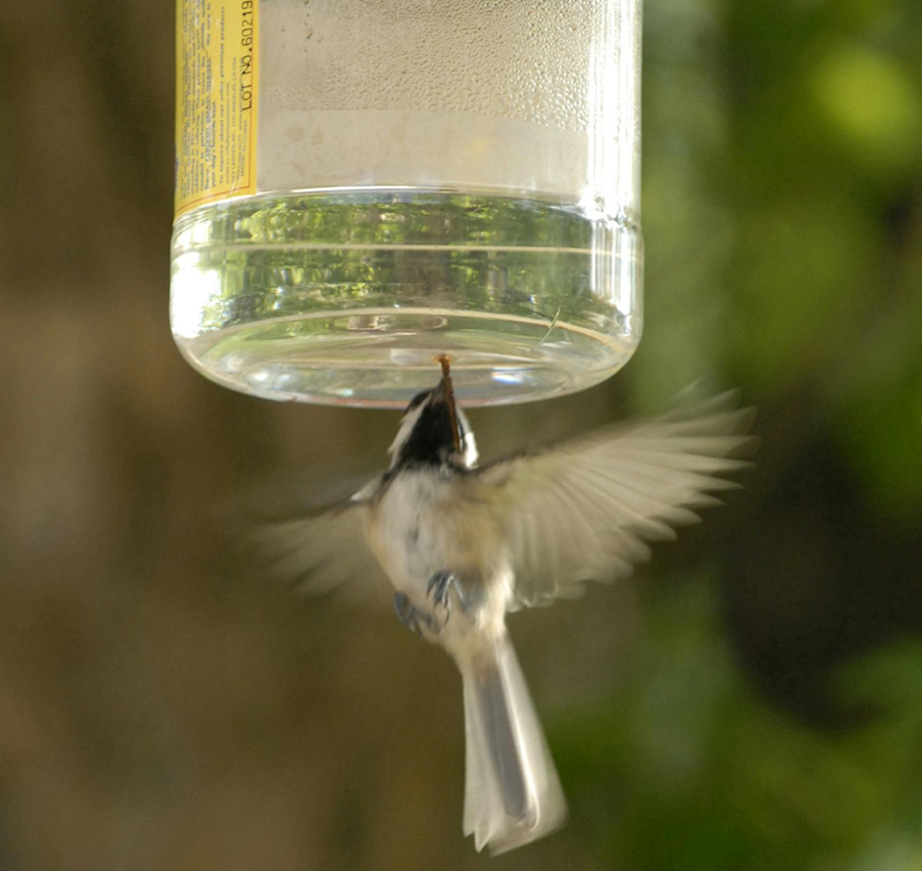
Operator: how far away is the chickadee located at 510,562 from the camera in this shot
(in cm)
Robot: Around 55.5cm.
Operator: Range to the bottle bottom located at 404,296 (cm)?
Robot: Estimated at 48.4cm.
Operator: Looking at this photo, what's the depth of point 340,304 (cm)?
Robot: Maybe 48.6cm.
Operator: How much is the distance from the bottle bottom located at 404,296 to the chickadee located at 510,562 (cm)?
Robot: Looks like 10.2cm.
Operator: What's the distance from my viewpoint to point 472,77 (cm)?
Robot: It's about 49.0cm away.
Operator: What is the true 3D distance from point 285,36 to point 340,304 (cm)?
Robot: I get 6.8cm.
